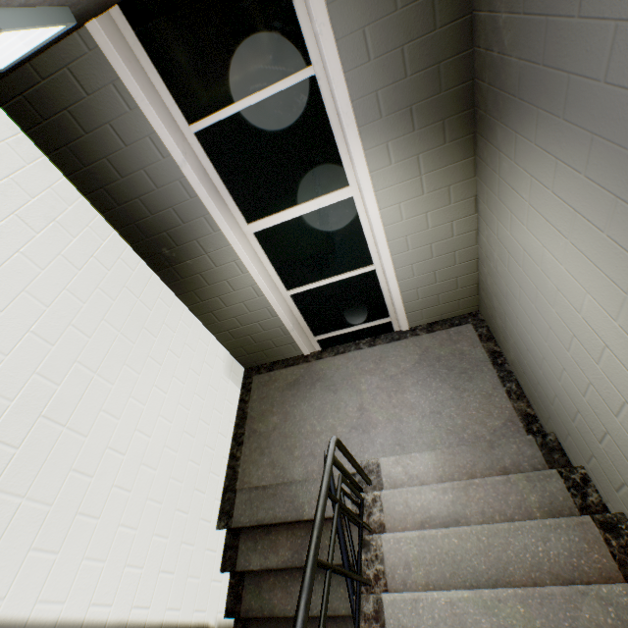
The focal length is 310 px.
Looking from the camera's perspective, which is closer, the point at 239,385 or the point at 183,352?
the point at 183,352

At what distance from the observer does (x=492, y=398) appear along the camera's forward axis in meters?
2.84

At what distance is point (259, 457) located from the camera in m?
3.30

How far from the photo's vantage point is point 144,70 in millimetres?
2115

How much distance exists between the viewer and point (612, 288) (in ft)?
4.27

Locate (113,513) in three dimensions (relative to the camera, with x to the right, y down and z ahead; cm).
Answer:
(-136, 135, 212)

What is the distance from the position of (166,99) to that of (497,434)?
12.0ft

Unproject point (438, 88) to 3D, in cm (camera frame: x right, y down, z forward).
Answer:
(82, -149, 207)

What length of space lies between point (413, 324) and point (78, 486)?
329 centimetres

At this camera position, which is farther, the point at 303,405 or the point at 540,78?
the point at 303,405

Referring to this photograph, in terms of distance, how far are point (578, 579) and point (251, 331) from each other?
3200 mm

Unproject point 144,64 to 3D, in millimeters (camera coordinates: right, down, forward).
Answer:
(-1130, -1667, 2096)

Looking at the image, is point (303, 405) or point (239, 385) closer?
point (303, 405)

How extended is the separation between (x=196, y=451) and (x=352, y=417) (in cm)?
156

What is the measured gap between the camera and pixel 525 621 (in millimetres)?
1464

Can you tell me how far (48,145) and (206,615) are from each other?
154 inches

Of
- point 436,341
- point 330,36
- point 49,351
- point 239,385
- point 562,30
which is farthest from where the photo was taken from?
point 239,385

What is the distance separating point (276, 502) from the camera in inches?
115

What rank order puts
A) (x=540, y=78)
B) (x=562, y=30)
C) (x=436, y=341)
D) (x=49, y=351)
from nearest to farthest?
1. (x=562, y=30)
2. (x=540, y=78)
3. (x=49, y=351)
4. (x=436, y=341)

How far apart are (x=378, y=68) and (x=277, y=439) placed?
3313 millimetres

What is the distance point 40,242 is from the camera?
2143 millimetres

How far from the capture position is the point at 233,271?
311cm

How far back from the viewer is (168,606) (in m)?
2.32
